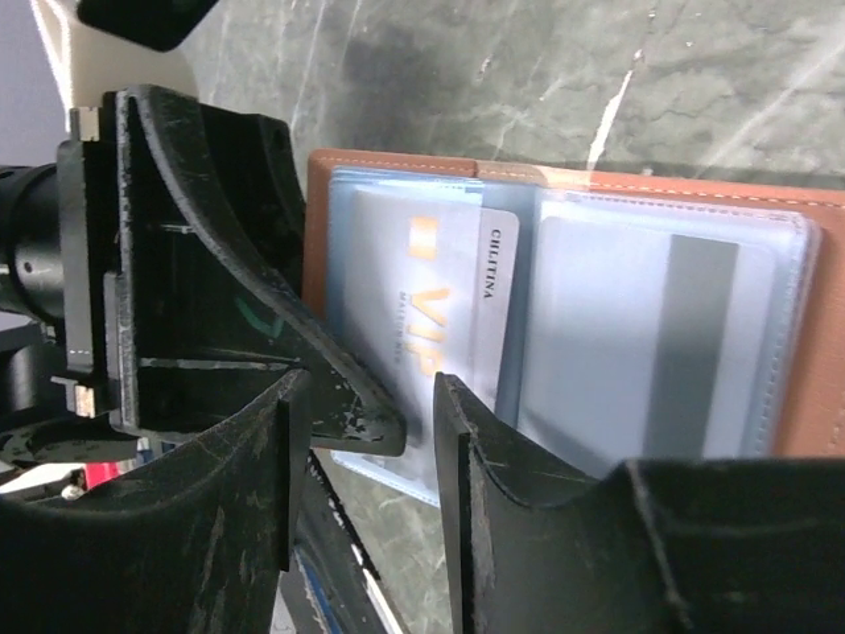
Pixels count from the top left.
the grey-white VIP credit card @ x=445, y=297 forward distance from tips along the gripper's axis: 0.02m
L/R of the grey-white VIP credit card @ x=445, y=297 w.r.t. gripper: Right
